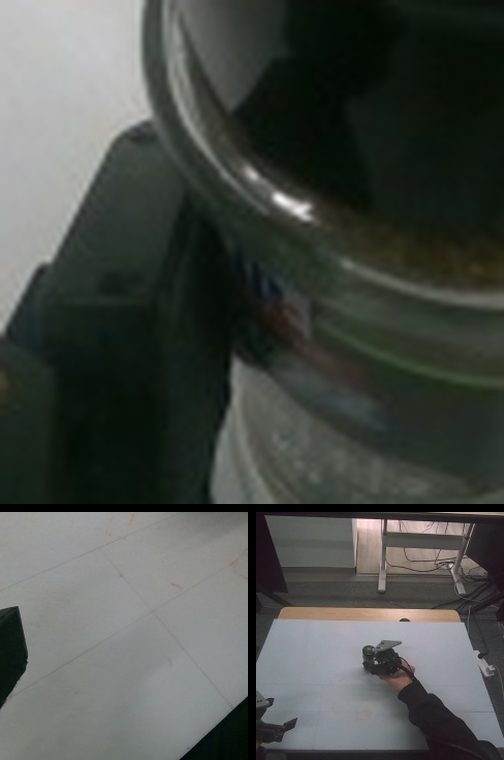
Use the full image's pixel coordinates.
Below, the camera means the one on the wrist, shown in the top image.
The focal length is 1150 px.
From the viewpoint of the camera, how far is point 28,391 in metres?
0.069

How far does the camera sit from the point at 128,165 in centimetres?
8.9

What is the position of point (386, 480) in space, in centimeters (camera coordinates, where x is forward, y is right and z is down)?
(8.6, 1.0, 1.7)

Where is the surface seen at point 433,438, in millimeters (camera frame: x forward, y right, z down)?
(78, 12, 12)

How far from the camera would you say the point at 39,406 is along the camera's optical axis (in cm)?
6.8

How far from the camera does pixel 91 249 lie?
0.258 feet

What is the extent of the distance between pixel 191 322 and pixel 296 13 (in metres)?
0.032

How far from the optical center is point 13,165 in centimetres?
16.1

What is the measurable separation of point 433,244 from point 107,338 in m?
0.023

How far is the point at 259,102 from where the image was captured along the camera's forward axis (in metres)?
0.058

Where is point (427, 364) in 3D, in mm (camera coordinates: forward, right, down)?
(69, 11, 7)

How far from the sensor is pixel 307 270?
0.212 ft

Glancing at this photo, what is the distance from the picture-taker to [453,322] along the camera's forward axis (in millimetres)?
64

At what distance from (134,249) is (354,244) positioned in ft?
0.068

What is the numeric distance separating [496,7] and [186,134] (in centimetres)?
2.4

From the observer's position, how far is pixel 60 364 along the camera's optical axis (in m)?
0.074
